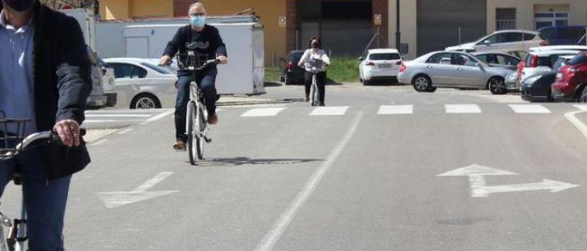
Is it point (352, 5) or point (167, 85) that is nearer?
point (167, 85)

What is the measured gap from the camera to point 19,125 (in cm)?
568

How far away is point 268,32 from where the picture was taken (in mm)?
69924

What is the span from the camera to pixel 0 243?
18.5 feet

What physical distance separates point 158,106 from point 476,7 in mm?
37768

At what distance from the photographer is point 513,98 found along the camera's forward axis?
1549 inches

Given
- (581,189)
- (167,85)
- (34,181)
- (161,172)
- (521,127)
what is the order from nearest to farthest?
1. (34,181)
2. (581,189)
3. (161,172)
4. (521,127)
5. (167,85)

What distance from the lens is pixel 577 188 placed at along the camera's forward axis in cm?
1356

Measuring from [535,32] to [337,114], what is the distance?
121 ft

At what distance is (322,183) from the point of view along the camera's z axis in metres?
14.3

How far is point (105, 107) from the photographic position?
105 feet

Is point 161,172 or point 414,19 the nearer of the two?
point 161,172

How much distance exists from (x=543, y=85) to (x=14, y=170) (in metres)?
28.7

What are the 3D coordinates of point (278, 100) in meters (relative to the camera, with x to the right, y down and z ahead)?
(-0.42, -0.69, 40.36)

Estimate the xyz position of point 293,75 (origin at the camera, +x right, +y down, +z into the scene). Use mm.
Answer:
(-2, -1856, 55278)

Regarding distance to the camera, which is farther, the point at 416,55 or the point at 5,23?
the point at 416,55

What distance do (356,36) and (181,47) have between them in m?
53.5

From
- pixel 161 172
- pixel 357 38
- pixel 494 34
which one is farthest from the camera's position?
pixel 357 38

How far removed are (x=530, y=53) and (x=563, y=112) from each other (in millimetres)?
13842

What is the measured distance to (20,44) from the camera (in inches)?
236

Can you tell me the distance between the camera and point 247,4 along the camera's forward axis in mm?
70087

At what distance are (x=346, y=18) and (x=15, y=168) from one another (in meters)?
64.4

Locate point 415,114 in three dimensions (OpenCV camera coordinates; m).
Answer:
(2.01, -0.18, 24.45)
